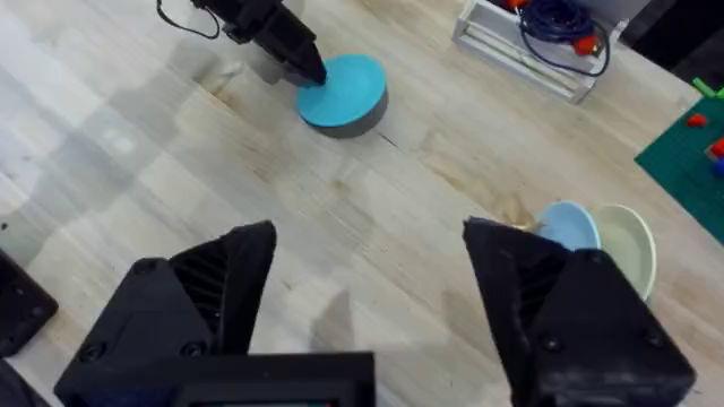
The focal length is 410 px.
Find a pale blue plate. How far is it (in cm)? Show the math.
Location: (335, 103)
Endpoints: (312, 123), (373, 60)
Span in the image = sqrt((373 - 312)**2 + (123 - 60)**2) = 88 px
True span ~ 11.2 cm
Depth = focal length * true span / span in the image = 410 * 11.2 / 88 = 52.2 cm
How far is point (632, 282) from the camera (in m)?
0.387
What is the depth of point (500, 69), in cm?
54.7
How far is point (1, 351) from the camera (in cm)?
42.2
